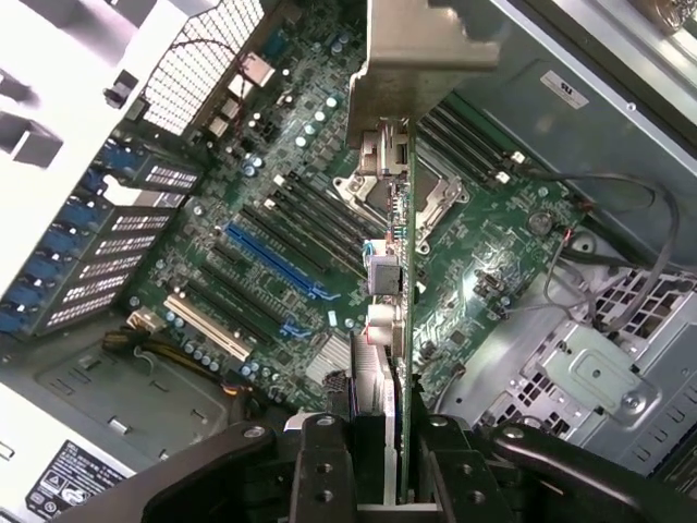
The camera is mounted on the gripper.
From the viewpoint of this shot, is the green motherboard at 490,251 under 88 centimeters away? Return JSON.
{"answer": true}
What is the distance between the green motherboard at 490,251 and point 214,149, measured point to point, in cm? Return JSON.
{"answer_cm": 25.5}
Quick sanity check: point 441,378 more than 20 centimeters out from the camera? Return JSON.
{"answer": true}
